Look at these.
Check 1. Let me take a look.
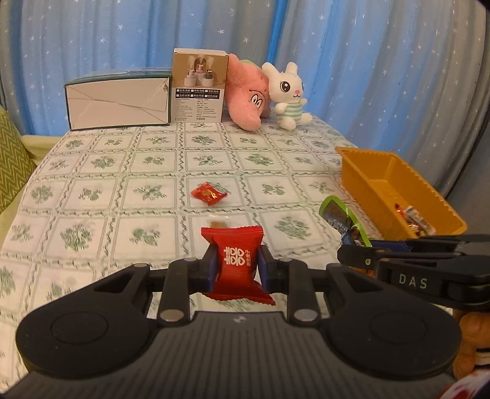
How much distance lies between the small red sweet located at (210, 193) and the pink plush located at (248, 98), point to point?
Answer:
333 millimetres
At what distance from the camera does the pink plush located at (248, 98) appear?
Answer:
546 millimetres
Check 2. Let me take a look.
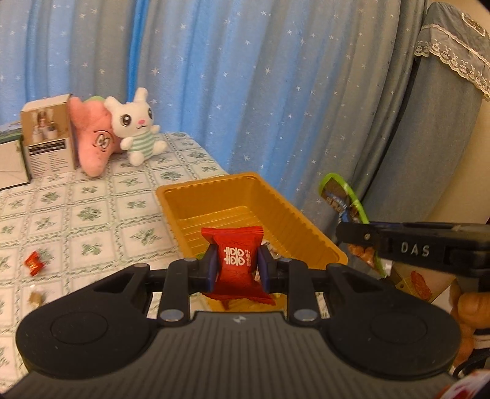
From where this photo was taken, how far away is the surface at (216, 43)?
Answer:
666 millimetres
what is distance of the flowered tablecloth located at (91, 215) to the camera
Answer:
366 millimetres
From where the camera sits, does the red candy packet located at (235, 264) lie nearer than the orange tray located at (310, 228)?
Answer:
yes
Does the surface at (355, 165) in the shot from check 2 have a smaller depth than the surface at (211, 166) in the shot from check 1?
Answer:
no
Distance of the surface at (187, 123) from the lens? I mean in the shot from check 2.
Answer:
803 millimetres
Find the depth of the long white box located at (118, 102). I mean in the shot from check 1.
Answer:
452 millimetres
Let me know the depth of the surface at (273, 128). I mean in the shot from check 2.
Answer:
876 millimetres
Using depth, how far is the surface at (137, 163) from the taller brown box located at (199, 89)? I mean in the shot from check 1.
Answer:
250 millimetres
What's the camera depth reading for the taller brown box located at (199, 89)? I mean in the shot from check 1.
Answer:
505 millimetres
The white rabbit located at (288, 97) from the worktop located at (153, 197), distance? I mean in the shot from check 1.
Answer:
419 millimetres
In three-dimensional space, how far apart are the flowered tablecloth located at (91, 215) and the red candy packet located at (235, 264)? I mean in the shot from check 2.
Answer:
359 millimetres
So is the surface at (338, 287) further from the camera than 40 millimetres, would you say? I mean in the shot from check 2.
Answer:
yes
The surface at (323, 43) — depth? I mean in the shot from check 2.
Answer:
739 millimetres
